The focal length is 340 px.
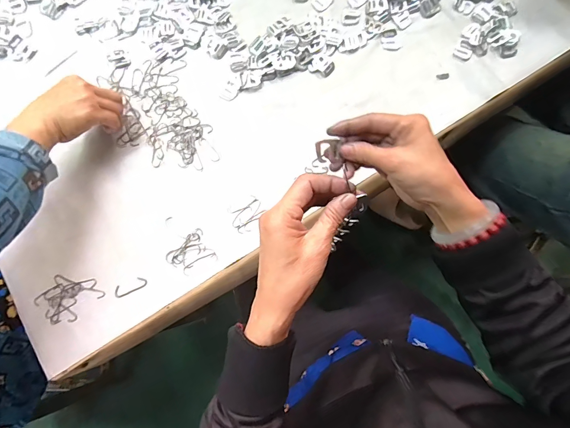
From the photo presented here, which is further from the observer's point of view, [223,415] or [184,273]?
[184,273]

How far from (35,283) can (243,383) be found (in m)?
0.34

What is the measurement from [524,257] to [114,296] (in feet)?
1.53

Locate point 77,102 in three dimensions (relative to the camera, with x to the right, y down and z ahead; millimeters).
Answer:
(-256, -137, 418)

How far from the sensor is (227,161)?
493mm

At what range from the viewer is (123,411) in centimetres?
110.5

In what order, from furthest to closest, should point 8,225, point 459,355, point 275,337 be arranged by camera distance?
point 459,355 → point 8,225 → point 275,337

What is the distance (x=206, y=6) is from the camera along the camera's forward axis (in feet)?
1.79

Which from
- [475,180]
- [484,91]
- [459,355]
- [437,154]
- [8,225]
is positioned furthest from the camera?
[475,180]

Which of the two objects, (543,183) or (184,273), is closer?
(184,273)

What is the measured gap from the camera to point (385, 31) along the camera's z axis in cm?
53.3

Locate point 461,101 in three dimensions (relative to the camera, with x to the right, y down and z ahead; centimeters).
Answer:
(26.7, -17.0, 51.4)

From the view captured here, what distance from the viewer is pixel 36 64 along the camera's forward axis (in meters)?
0.52

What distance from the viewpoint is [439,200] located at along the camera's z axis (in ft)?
1.01

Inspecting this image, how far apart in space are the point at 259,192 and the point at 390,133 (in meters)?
0.21

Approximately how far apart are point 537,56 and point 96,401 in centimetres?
142.6

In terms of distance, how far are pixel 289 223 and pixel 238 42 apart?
0.39 meters

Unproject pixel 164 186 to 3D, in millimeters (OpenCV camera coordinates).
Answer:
(-170, -39, 479)

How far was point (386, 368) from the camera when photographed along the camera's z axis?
0.38m

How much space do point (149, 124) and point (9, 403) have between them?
19.86 inches

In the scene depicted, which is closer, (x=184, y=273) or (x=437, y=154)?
(x=437, y=154)

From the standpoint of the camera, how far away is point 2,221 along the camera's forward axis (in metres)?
0.36

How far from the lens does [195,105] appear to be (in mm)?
509
